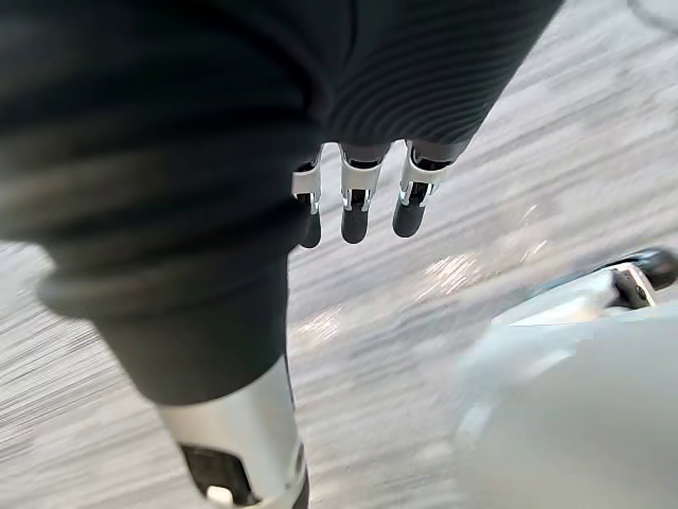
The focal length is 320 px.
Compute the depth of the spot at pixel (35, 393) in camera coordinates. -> about 81 cm
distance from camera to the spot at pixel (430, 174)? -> about 14 cm
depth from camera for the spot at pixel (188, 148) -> about 4 cm
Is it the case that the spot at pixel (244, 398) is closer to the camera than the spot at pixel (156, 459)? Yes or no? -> yes
